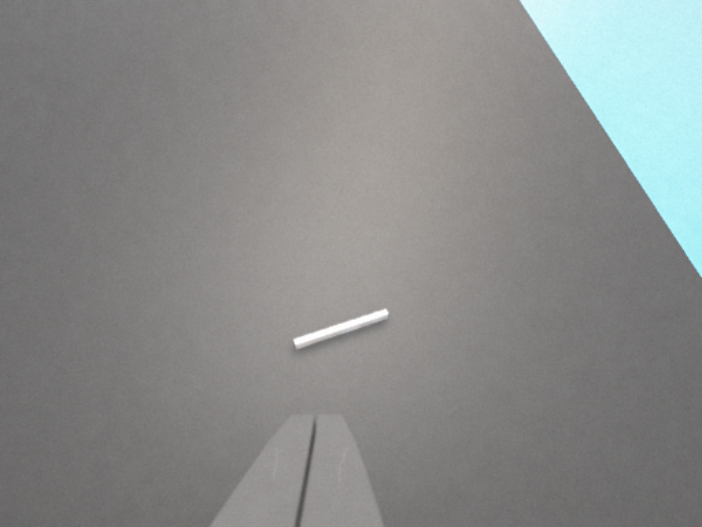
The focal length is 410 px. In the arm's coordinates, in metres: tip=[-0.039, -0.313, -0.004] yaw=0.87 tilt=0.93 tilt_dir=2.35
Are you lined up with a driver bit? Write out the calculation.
Driver bit: pixel (340, 328)
Going straight down, the gripper lands at: (309, 468)
Error right in the picture ~ 0.009 m
Error up in the picture ~ 0.057 m
Picture right, in the arm's axes = (cos(yaw), sin(yaw)) = (cos(0.87), sin(0.87)) = (0.645, 0.764)
Picture up, in the arm's axes = (-sin(yaw), cos(yaw)) = (-0.764, 0.645)
Move = error right * picture right + error up * picture up = 0.009 * (0.645, 0.764) + 0.057 * (-0.764, 0.645) = (-0.038, 0.044) m
Target = tip + move = (-0.039, -0.313) + (-0.038, 0.044) = (-0.077, -0.269) m
Distance to move = sqrt((-0.038)**2 + 0.044**2) = 0.058 m
Lined up (within 0.02 m)? 0.058 >= 0.02, so no
